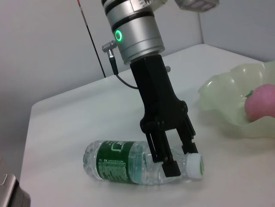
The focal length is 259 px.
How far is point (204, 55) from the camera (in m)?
0.806
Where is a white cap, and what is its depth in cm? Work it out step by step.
Location: (196, 165)
Endpoints: (194, 153), (194, 178)
Span in the image = 178 - 153 = 25 px
Actual span ~ 3.5 cm
Distance = focal length * actual span / span in the image = 259 * 3.5 / 25 = 36.3 cm
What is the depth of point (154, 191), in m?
0.372
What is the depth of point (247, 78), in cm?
52.1
